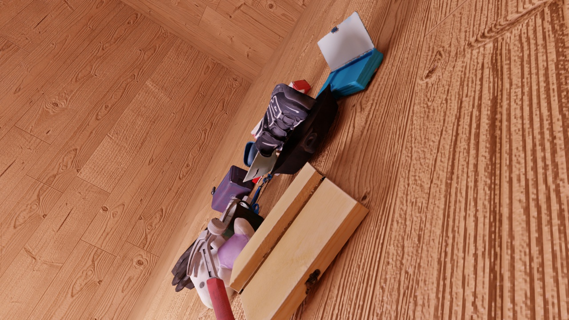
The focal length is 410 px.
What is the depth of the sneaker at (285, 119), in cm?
94.7
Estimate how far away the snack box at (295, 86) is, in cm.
137.3
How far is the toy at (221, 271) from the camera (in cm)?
90.2
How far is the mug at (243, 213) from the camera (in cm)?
99.9
